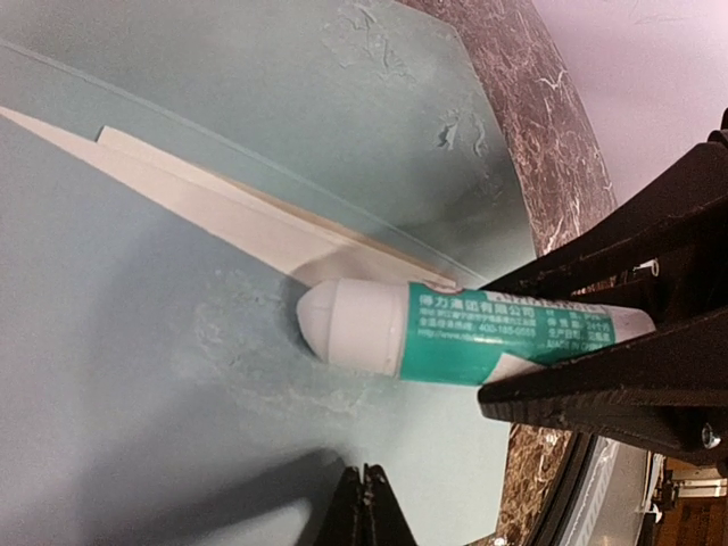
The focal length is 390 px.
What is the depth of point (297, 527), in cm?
8.3
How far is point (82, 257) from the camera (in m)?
0.064
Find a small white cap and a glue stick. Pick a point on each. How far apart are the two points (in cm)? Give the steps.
Small white cap: at (353, 321), depth ≈ 8.1 cm
Glue stick: at (418, 332), depth ≈ 7.9 cm
Difference across the image ≈ 1.4 cm
Depth difference = 8.1 - 7.9 = 0.2 cm
Straight-line distance = √(difference across the image² + depth difference²) = √(1.4² + 0.2²) = 1.4 cm
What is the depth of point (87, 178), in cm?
6.5
